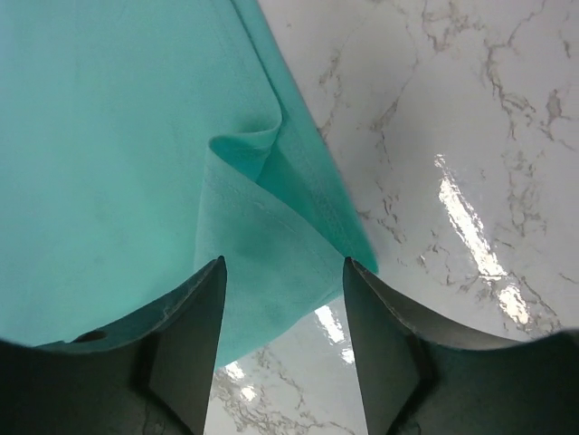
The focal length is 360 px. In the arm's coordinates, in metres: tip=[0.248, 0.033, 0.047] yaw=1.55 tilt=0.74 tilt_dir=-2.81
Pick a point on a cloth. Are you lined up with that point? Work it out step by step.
Cloth: pixel (164, 149)
Spot straight below the gripper: (299, 252)
Error right in the image ≈ -0.080 m
Error up in the image ≈ 0.050 m
Image right, in the arm's axes = (cos(yaw), sin(yaw)) = (cos(1.55), sin(1.55)) = (0.021, 1.000)
Image up, in the arm's axes = (-sin(yaw), cos(yaw)) = (-1.000, 0.021)
Move = error right × image right + error up × image up = -0.080 × (0.021, 1.000) + 0.050 × (-1.000, 0.021) = (-0.052, -0.079) m
New position = tip + move = (0.248, 0.033) + (-0.052, -0.079) = (0.196, -0.046) m
Distance to move = √((-0.052)² + (-0.079)²) = 0.095 m
Lined up (within 0.02 m)? 0.095 ≥ 0.02, so no
